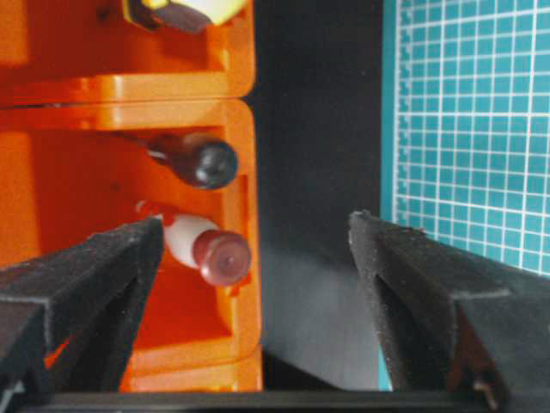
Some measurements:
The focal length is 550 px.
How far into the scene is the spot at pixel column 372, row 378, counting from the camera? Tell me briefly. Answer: About 38.1 cm.
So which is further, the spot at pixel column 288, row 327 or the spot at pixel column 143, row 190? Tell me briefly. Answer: The spot at pixel column 288, row 327.
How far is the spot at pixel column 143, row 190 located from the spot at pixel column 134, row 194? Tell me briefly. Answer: roughly 0.9 cm
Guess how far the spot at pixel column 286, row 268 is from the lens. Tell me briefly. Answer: It's about 43.2 cm away.
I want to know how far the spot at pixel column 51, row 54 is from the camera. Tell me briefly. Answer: I'd estimate 32.4 cm.
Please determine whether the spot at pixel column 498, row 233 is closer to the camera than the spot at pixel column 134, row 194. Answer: Yes
